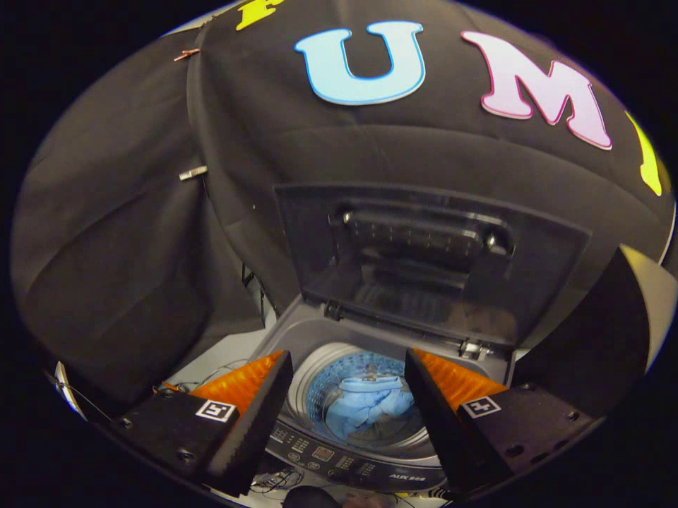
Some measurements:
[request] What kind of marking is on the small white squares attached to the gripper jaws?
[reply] They carry black-and-white, blocky square marker patterns.
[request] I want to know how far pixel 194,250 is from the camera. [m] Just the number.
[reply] 0.817
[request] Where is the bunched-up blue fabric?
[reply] It is inside the drum of the washing machine.
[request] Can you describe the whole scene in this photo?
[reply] A wide, fisheye view shows an open top-loading washing machine with blue fabric in its drum, in front of black cloth decorated with large colourful letters. Two gripper jaws with orange parts reach in from the lower left and lower right.
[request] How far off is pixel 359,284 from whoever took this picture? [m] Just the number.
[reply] 0.320
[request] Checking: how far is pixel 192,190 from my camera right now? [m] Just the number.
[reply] 0.719
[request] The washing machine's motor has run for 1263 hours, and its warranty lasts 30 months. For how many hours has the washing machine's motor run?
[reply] The motor has run for 1263 hours.
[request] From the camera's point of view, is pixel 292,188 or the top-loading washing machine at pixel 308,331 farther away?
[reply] top-loading washing machine at pixel 308,331
